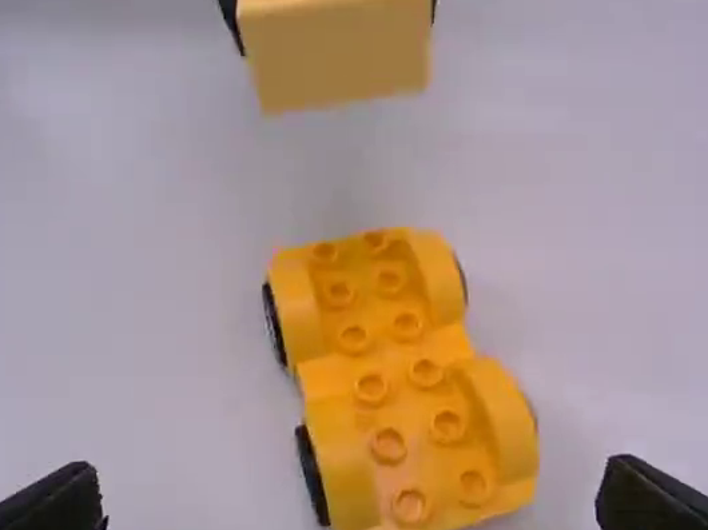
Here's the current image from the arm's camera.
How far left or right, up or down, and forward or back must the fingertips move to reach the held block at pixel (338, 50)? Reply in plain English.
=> Head 0.1 inches to the left, 2.8 inches up and 1.1 inches forward.
